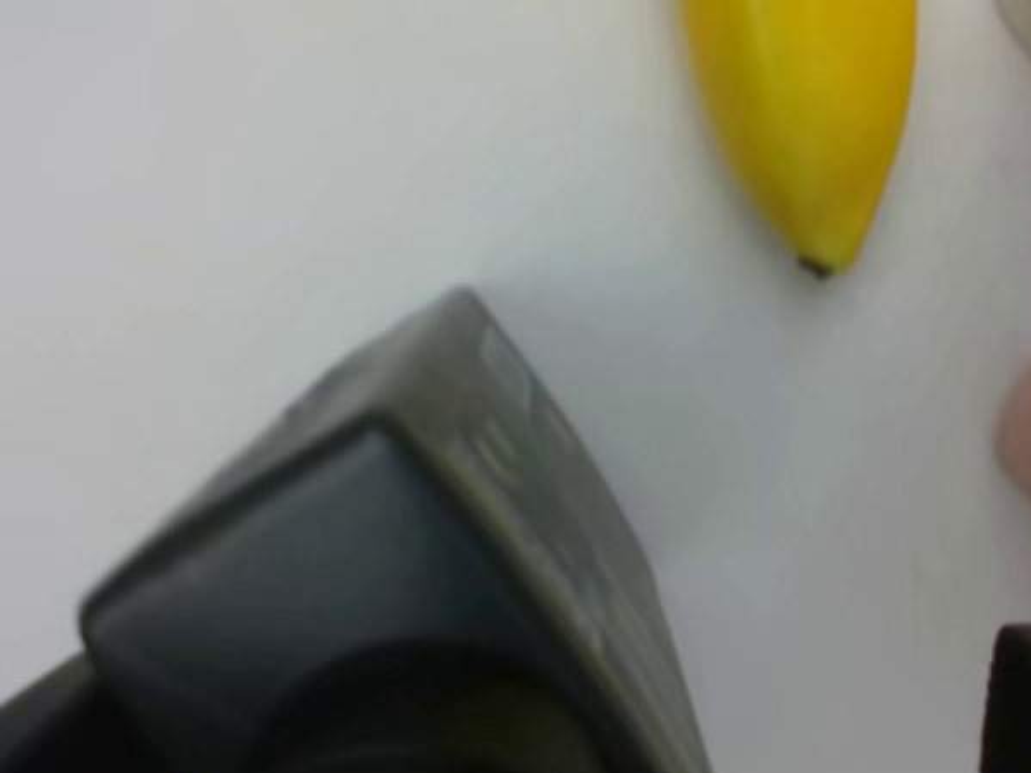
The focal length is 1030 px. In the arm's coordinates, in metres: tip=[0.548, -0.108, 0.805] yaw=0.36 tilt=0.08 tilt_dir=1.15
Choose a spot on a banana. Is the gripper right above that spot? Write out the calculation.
Banana: at (804, 78)
Where the gripper would land: (551, 459)
Gap right in the image ≈ 0.035 m
Gap up in the image ≈ 0.065 m
Image right, in the arm's axes = (cos(yaw), sin(yaw)) = (cos(0.36), sin(0.36)) = (0.936, 0.352)
Image up, in the arm's axes = (-sin(yaw), cos(yaw)) = (-0.352, 0.936)
Move = gap right × image right + gap up × image up = 0.035 × (0.936, 0.352) + 0.065 × (-0.352, 0.936) = (0.010, 0.073) m
Goal = tip + move = (0.548, -0.108) + (0.010, 0.073) = (0.558, -0.035) m
Length of the move = √(0.010² + 0.073²) = 0.074 m
Lined up (within 0.02 m)? 0.074 ≥ 0.02, so no
